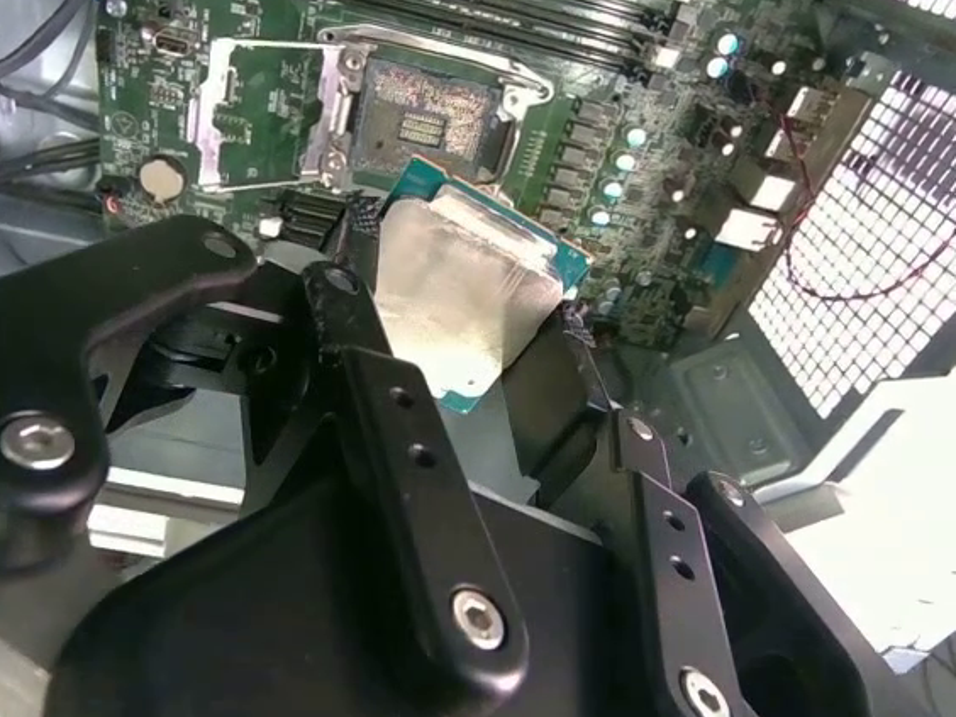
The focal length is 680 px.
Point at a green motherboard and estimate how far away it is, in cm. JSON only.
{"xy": [656, 29], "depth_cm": 26.6}
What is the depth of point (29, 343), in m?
0.069
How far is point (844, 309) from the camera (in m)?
0.250
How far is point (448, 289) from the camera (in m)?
0.145
